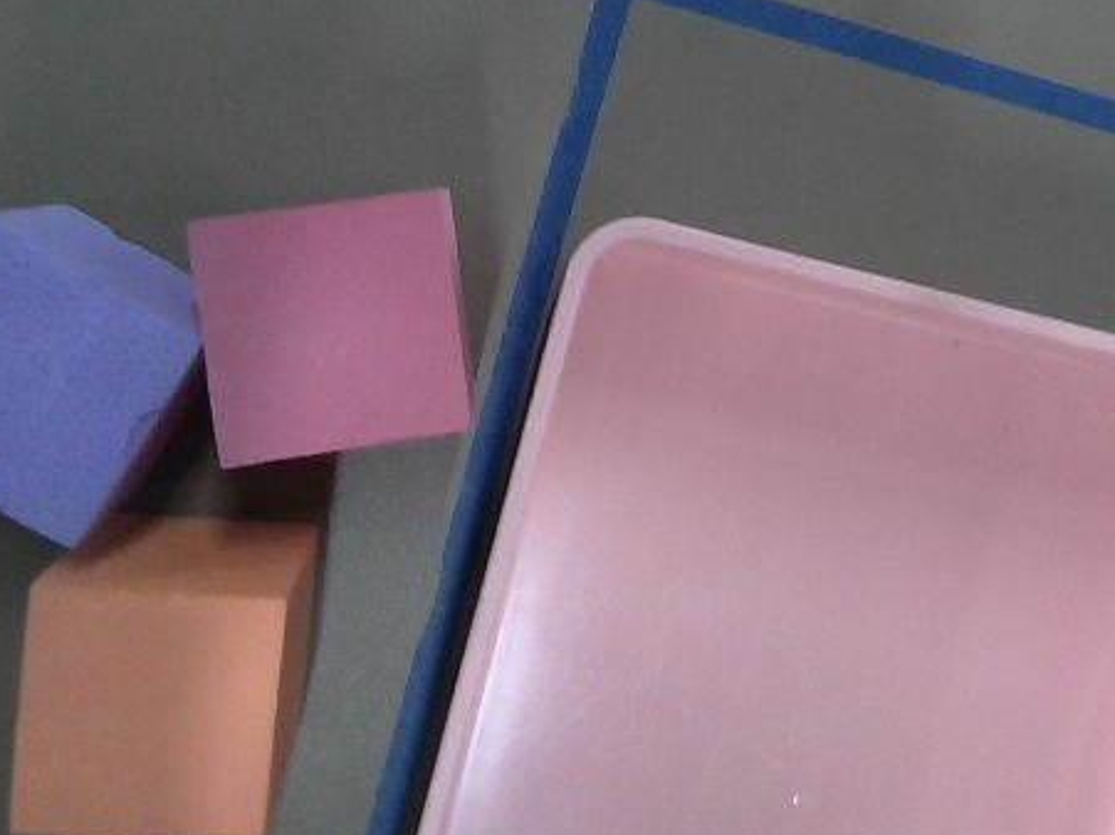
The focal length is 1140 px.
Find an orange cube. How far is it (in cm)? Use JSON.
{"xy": [171, 626], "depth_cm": 26.6}
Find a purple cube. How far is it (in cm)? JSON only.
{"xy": [40, 376], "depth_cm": 25.8}
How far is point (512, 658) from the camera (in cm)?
33.5
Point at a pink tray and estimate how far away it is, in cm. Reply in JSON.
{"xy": [869, 562], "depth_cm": 34.5}
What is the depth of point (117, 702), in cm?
26.5
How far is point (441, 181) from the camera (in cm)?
32.4
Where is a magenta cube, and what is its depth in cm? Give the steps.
Position in the image: (325, 302)
Endpoints: (202, 345), (460, 310)
Span in pixels = sqrt((460 - 202)^2 + (345 - 310)^2) = 260 px
Actual span: about 5.9 cm
Depth = focal length * actual span / span in pixels = 1140 * 5.9 / 260 = 25.9 cm
